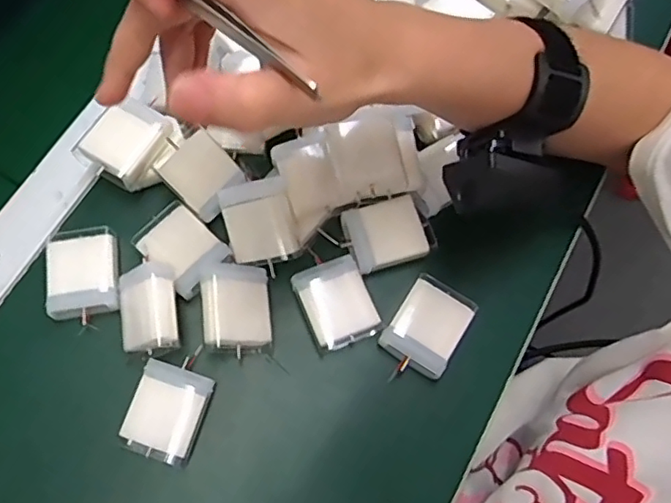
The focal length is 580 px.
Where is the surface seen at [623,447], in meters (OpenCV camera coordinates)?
(0.128, 0.087, 0.269)

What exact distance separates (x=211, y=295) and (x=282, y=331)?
5.4cm

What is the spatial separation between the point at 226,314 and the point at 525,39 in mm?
215

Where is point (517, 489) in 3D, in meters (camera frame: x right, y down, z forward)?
(0.092, 0.121, 0.305)

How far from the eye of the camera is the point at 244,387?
13.81 inches

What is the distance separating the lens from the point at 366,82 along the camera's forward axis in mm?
242

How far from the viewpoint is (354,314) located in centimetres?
35.7

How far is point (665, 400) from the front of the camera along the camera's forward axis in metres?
0.27

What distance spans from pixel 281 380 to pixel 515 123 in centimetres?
19.7

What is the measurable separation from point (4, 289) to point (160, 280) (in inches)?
4.49

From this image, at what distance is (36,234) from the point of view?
1.205 ft

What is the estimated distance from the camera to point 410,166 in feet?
1.24

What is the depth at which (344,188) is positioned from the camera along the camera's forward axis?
14.19 inches

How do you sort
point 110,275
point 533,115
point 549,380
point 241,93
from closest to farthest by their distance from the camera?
point 241,93 → point 533,115 → point 110,275 → point 549,380

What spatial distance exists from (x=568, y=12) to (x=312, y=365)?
291mm

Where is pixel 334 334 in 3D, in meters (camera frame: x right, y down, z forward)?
(-0.001, 0.050, 0.352)

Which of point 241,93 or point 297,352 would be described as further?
point 297,352

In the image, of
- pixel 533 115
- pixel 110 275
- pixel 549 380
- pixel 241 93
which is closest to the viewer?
pixel 241 93

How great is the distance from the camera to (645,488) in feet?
0.83

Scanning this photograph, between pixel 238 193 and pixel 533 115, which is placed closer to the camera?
pixel 533 115

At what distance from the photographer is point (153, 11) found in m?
0.21

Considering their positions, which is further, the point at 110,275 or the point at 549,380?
the point at 549,380

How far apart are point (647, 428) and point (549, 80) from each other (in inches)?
6.65
